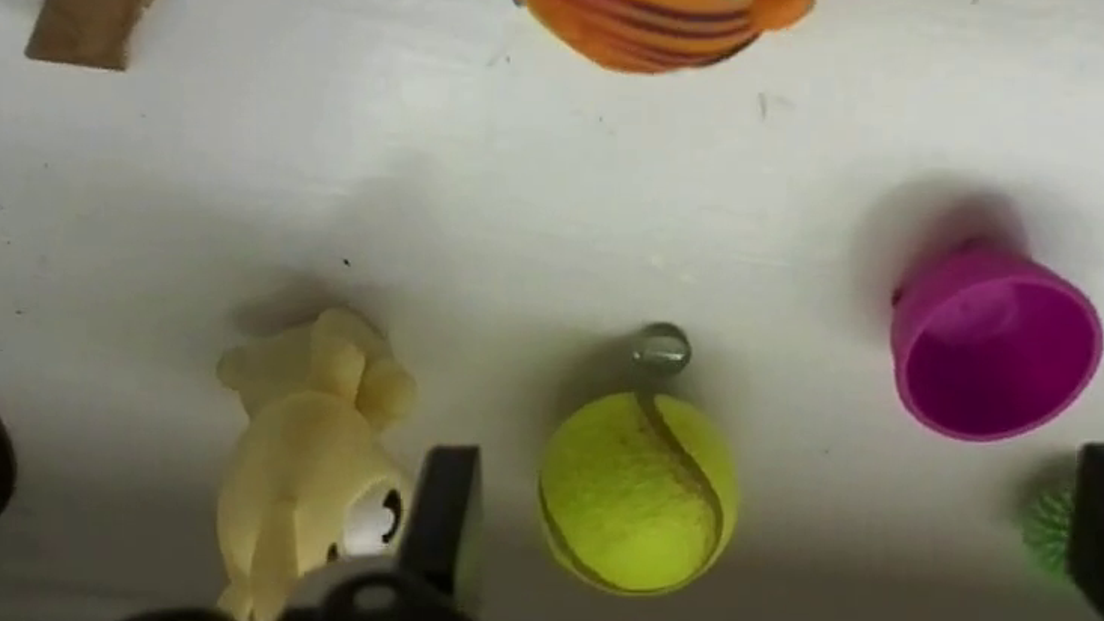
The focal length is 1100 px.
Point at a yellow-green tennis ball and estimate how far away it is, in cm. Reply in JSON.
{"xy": [639, 475], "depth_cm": 32.5}
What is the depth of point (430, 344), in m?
0.36
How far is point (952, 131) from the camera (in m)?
0.32
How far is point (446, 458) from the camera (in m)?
0.15
